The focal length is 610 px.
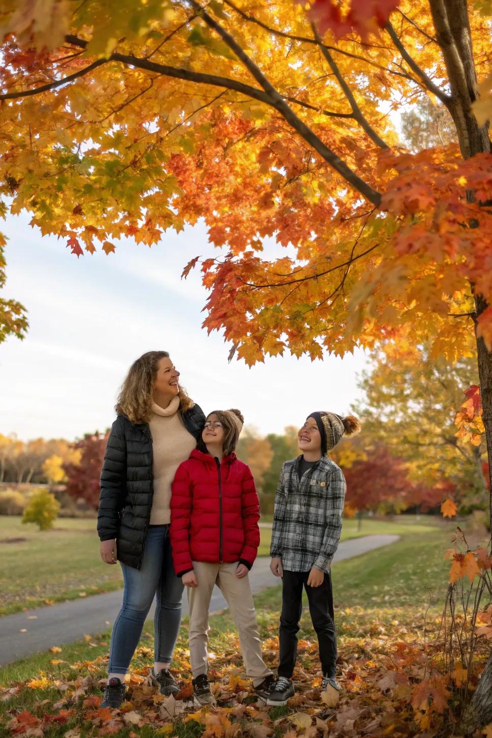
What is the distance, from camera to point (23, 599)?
32.9 feet

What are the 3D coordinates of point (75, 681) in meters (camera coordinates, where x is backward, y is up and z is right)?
(-4.55, -2.34, -1.28)

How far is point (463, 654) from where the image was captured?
354 cm

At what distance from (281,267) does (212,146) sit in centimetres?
143

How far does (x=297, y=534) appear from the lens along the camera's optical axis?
4.06 meters

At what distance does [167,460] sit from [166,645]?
1303mm

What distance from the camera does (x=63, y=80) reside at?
11.2 feet

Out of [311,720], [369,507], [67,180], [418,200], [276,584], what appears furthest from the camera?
[369,507]

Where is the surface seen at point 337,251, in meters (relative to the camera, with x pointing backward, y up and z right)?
(-4.31, 0.83, 0.65)

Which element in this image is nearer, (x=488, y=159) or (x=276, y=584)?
(x=488, y=159)

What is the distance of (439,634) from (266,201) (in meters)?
3.63

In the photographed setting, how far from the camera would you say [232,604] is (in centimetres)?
396

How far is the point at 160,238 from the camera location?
535 cm

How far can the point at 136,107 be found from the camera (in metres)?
3.96

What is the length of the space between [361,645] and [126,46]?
5.07m

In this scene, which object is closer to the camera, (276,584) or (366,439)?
(276,584)

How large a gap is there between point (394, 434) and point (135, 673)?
15.1 meters

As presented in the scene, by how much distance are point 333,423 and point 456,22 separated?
2625 mm

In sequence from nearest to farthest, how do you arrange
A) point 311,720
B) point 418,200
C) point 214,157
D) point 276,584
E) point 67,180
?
1. point 418,200
2. point 311,720
3. point 67,180
4. point 214,157
5. point 276,584

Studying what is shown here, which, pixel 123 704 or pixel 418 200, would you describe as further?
pixel 123 704

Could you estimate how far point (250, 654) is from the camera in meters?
3.93

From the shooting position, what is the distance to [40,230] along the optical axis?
16.1 ft

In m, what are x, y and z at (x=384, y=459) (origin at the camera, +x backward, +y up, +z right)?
(-31.82, -4.74, 7.27)
